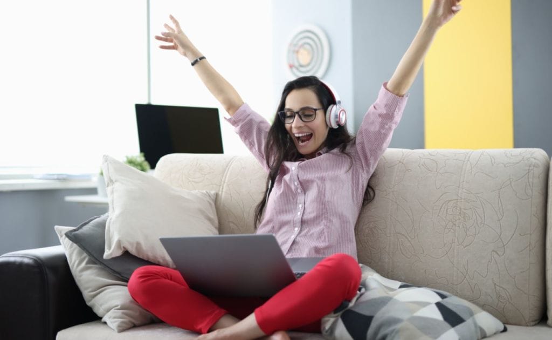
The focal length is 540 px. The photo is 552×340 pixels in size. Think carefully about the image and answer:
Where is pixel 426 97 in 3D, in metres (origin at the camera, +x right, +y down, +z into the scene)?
(1.16, -0.56, 4.17)

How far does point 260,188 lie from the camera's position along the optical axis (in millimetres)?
1905

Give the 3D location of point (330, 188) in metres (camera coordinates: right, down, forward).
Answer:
(0.17, 0.06, 1.67)

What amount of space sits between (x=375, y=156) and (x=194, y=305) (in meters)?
0.72

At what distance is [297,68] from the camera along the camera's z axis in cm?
486

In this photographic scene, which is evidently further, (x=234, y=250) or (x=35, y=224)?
(x=35, y=224)

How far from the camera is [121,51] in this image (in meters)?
3.77

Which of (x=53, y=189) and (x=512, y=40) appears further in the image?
(x=512, y=40)

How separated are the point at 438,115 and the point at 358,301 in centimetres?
310

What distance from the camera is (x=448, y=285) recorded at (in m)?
1.52

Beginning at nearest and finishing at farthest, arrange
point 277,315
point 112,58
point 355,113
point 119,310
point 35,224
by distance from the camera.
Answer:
point 277,315 → point 119,310 → point 35,224 → point 112,58 → point 355,113

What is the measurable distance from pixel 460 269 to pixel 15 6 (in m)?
2.69

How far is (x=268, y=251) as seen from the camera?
3.91 feet

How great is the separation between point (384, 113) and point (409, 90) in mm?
2715

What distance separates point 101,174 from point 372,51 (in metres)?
2.57

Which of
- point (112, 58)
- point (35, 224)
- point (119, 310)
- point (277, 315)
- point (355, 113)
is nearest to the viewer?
point (277, 315)

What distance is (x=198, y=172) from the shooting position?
2.07 metres

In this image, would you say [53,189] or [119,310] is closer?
[119,310]

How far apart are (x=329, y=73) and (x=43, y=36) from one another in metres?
2.37

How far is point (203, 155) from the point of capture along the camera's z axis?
2.14 meters

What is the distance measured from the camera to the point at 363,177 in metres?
1.68

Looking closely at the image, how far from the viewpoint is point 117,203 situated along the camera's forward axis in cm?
168

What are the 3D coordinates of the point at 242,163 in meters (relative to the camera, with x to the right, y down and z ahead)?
(-0.12, -0.02, 2.01)
